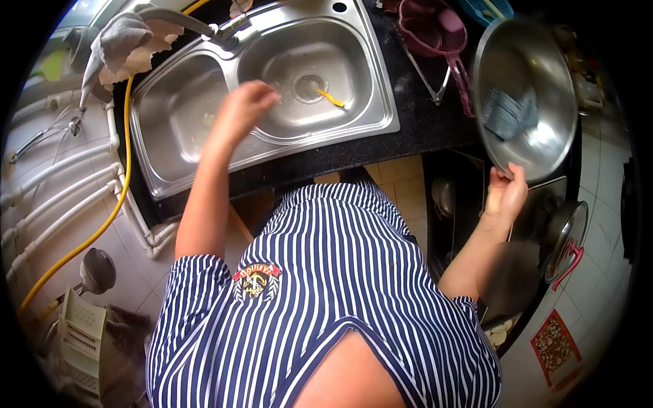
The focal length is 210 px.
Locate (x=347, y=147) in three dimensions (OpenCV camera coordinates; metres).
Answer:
(0.066, -0.139, 0.443)

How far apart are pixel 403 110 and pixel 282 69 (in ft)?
1.193

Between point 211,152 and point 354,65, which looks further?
point 354,65

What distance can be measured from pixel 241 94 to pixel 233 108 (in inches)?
1.00

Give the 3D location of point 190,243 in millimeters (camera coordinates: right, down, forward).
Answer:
(-203, 53, 285)

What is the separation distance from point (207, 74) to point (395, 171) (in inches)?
44.14

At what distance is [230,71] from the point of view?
374 millimetres

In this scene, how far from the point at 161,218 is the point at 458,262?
33.50 inches

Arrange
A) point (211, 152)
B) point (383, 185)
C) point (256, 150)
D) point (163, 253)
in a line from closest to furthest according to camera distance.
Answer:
point (211, 152), point (256, 150), point (163, 253), point (383, 185)

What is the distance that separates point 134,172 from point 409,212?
1.474 meters

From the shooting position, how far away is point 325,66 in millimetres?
492

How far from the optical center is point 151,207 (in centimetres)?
52.8

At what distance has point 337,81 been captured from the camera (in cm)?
51.1

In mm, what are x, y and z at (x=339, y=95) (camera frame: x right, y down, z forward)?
(60, -328, 525)

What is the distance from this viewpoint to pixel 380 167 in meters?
1.227

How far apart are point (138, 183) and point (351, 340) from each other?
0.692 m

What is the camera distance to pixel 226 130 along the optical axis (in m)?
0.266

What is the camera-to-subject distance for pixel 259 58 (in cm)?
41.9

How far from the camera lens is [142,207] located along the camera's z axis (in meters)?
0.482

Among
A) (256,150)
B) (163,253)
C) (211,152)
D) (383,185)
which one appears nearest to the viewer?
(211,152)

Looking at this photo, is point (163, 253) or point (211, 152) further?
point (163, 253)

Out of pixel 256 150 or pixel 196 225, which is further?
pixel 256 150

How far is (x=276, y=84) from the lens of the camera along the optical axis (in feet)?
1.671
